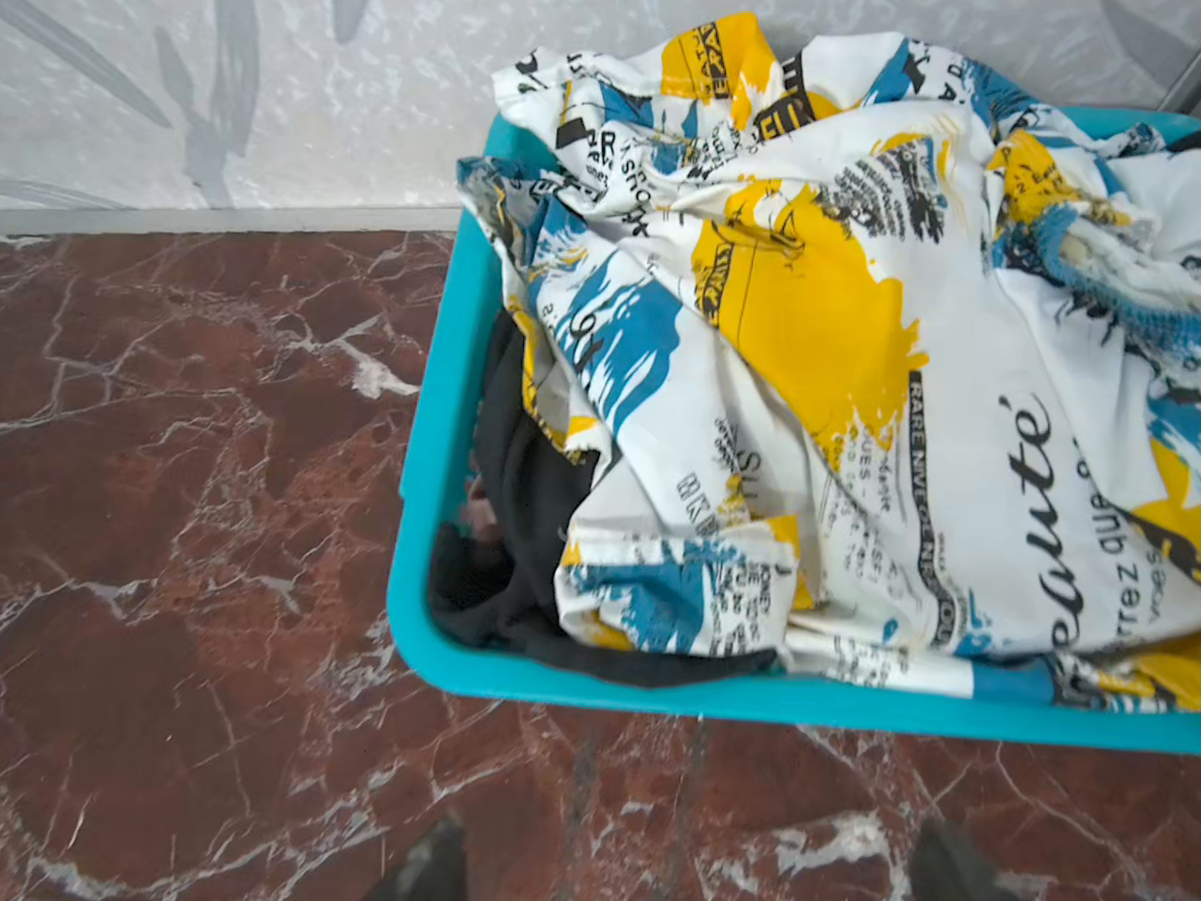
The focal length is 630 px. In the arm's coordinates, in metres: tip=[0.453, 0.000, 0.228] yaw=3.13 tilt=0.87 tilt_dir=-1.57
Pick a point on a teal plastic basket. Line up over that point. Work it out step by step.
Teal plastic basket: pixel (429, 464)
Where the gripper would land: (684, 794)
Error right in the picture ≈ -0.094 m
Error up in the picture ≈ 0.109 m
Picture right, in the arm's axes = (cos(yaw), sin(yaw)) = (cos(3.13), sin(3.13)) = (-1.000, 0.012)
Picture up, in the arm's axes = (-sin(yaw), cos(yaw)) = (-0.012, -1.000)
Move = error right × picture right + error up × picture up = -0.094 × (-1.000, 0.012) + 0.109 × (-0.012, -1.000) = (0.093, -0.110) m
Target = tip + move = (0.453, 0.000) + (0.093, -0.110) = (0.546, -0.110) m
Distance to move = √(0.093² + (-0.110)²) = 0.144 m
Lined up to begin with (within 0.02 m)? 0.144 ≥ 0.02, so no
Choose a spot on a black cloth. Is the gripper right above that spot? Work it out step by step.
Black cloth: pixel (525, 503)
Where the gripper would land: (684, 794)
Error right in the picture ≈ -0.056 m
Error up in the picture ≈ 0.092 m
Picture right, in the arm's axes = (cos(yaw), sin(yaw)) = (cos(3.13), sin(3.13)) = (-1.000, 0.012)
Picture up, in the arm's axes = (-sin(yaw), cos(yaw)) = (-0.012, -1.000)
Move = error right × picture right + error up × picture up = -0.056 × (-1.000, 0.012) + 0.092 × (-0.012, -1.000) = (0.055, -0.093) m
Target = tip + move = (0.453, 0.000) + (0.055, -0.093) = (0.508, -0.093) m
Distance to move = √(0.055² + (-0.093)²) = 0.108 m
Lined up (within 0.02 m)? 0.108 ≥ 0.02, so no
